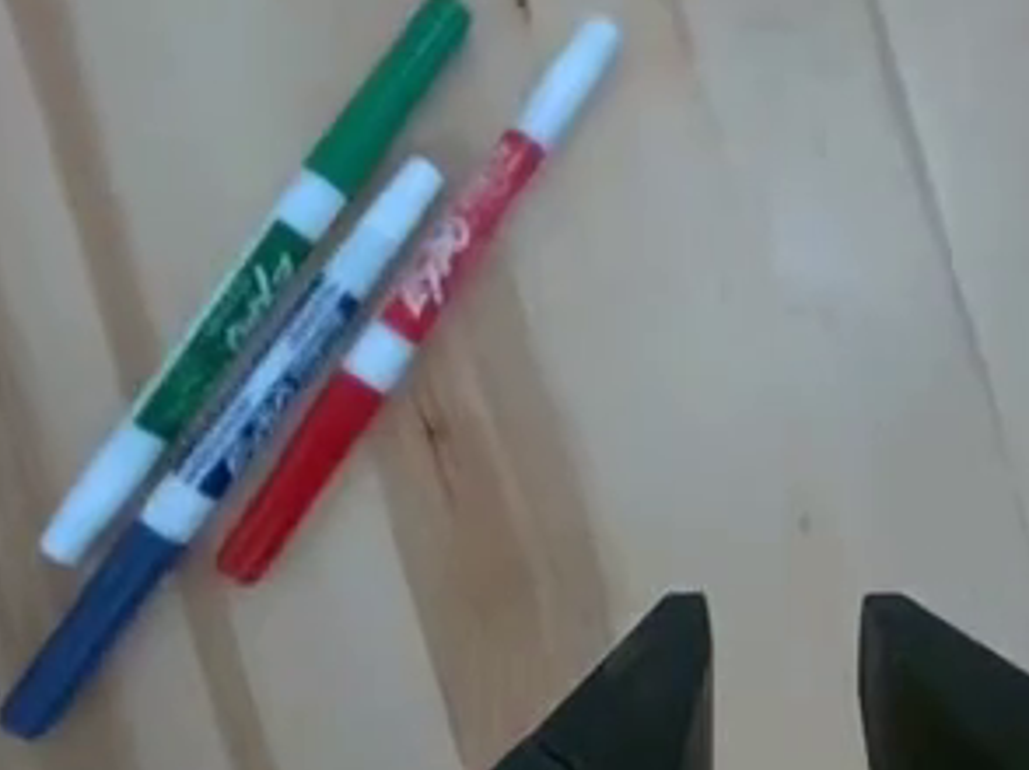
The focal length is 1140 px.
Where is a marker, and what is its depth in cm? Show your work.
Location: (348, 152)
Opposite edges: (57, 558), (457, 1)
Size in pixels = √((457 − 57)² + (558 − 1)²) = 686 px
True size ≈ 13.5 cm
Depth = focal length × true size ÷ size in pixels = 1140 × 13.5 ÷ 686 = 22.4 cm
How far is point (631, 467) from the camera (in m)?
0.241
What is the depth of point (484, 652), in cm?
23.6
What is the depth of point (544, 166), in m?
0.240
